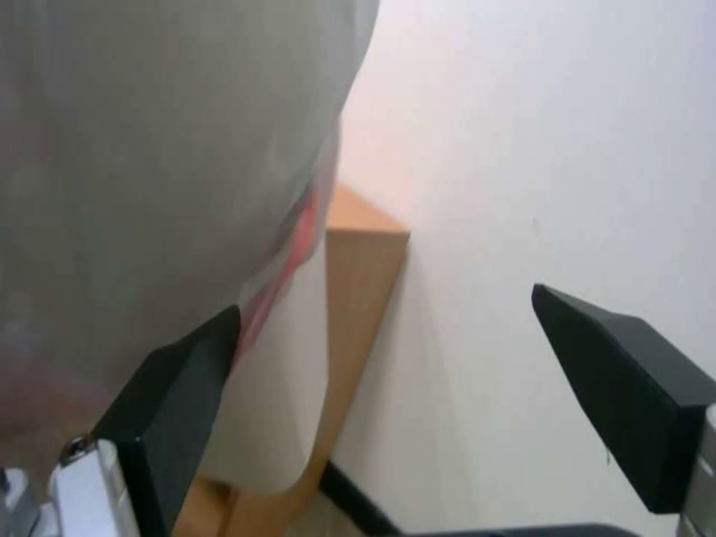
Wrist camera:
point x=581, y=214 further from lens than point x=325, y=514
no
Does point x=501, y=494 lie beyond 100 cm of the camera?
no
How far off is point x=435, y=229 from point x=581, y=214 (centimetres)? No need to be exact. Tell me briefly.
About 22 cm, straight-line.
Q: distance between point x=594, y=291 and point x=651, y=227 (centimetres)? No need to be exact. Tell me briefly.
approx 10 cm
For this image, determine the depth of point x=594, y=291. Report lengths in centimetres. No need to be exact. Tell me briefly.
Looks like 53 cm.
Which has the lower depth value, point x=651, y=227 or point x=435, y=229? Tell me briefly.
Point x=651, y=227, it seems.
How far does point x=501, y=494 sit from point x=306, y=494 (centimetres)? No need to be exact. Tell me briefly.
Best guess: 36 cm.
